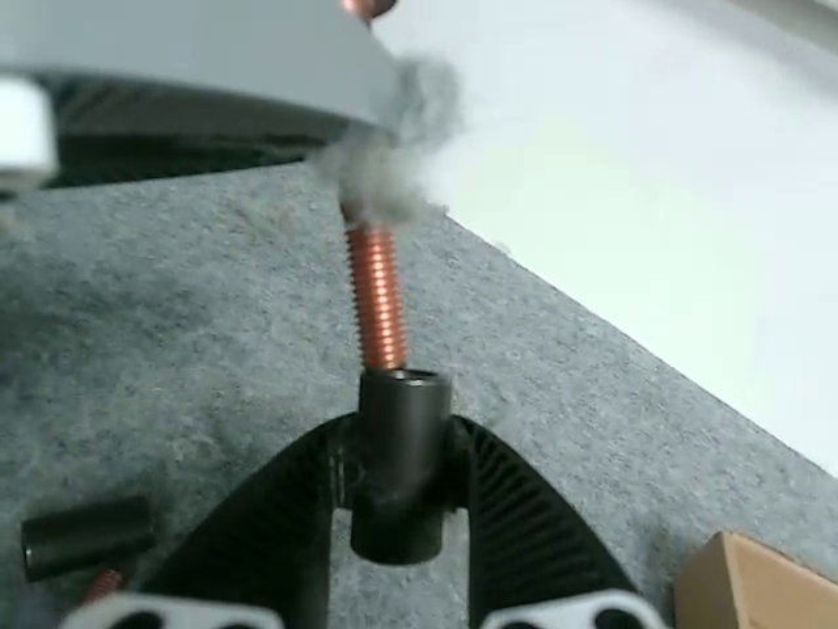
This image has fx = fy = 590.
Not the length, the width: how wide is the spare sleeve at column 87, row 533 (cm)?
2.0 cm

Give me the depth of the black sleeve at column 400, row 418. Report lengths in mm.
109 mm

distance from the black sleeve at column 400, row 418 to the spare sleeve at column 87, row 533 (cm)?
12.8 cm

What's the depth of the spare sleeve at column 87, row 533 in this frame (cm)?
17.7 cm

